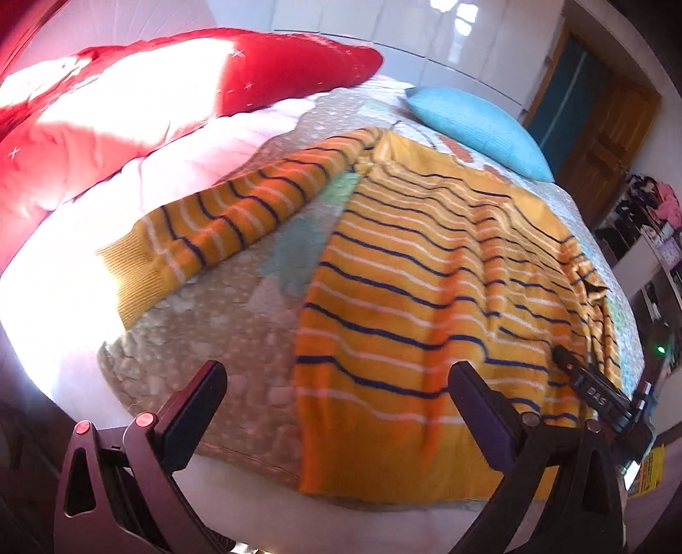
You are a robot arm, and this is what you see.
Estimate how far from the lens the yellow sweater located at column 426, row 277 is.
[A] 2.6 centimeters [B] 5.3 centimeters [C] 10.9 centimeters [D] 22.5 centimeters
D
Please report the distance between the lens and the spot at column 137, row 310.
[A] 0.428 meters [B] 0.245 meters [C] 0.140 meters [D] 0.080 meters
C
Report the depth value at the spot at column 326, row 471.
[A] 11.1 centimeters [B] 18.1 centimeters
A
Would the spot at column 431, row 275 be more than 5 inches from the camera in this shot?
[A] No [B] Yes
B
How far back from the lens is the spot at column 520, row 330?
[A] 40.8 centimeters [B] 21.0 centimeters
B
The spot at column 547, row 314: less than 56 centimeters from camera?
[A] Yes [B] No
A
